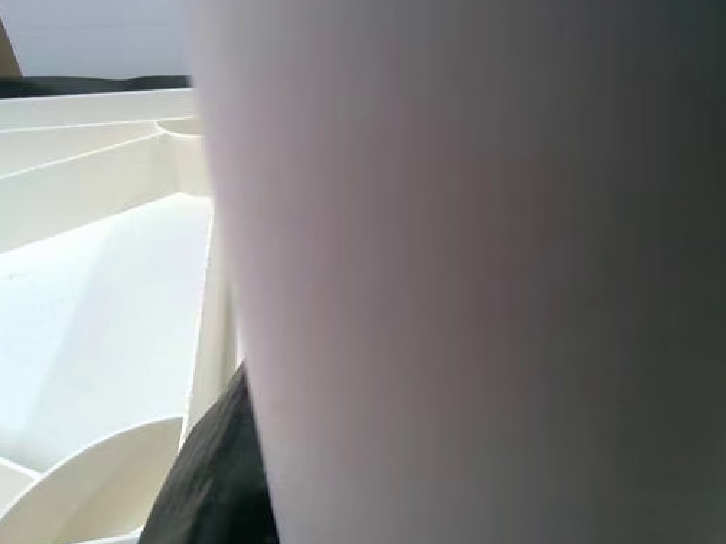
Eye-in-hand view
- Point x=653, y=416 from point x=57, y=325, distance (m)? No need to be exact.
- 0.22 meters
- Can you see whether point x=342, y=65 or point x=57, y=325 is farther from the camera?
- point x=57, y=325
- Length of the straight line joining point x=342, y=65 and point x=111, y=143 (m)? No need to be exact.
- 0.29 meters
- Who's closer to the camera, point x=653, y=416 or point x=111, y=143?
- point x=653, y=416
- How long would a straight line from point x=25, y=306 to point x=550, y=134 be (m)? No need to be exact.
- 0.24 meters
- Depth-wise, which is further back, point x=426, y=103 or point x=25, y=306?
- point x=25, y=306
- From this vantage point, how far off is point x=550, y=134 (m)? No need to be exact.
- 0.04 meters
